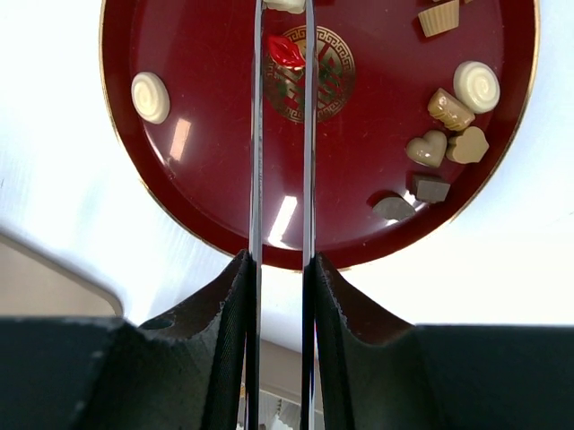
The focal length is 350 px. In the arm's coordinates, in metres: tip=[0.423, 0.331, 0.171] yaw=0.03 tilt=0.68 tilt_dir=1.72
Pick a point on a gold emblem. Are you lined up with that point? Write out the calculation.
Gold emblem: at (283, 82)
Where the gripper would land if lowered vertically: (301, 202)
Offset right in the image ~ -0.014 m
Offset up in the image ~ 0.091 m
Image right, in the arm's axes = (cos(yaw), sin(yaw)) = (cos(0.03), sin(0.03)) = (1.000, 0.030)
Image up, in the arm's axes = (-sin(yaw), cos(yaw)) = (-0.030, 1.000)
Move = offset right * image right + offset up * image up = -0.014 * (1.000, 0.030) + 0.091 * (-0.030, 1.000) = (-0.017, 0.091) m
Goal = tip + move = (0.423, 0.331) + (-0.017, 0.091) = (0.406, 0.422) m
Length of the move = sqrt((-0.017)**2 + 0.091**2) = 0.093 m
Lined up (within 0.02 m)? 0.093 >= 0.02, so no
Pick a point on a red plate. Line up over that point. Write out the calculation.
Red plate: at (190, 159)
Where the gripper would land if lowered vertically: (301, 202)
Offset right in the image ~ -0.091 m
Offset up in the image ~ 0.034 m
Image right, in the arm's axes = (cos(yaw), sin(yaw)) = (cos(0.03), sin(0.03)) = (1.000, 0.030)
Image up, in the arm's axes = (-sin(yaw), cos(yaw)) = (-0.030, 1.000)
Move = offset right * image right + offset up * image up = -0.091 * (1.000, 0.030) + 0.034 * (-0.030, 1.000) = (-0.092, 0.031) m
Goal = tip + move = (0.423, 0.331) + (-0.092, 0.031) = (0.331, 0.362) m
Length of the move = sqrt((-0.092)**2 + 0.031**2) = 0.097 m
Already lined up (within 0.02 m)? 0.097 >= 0.02, so no
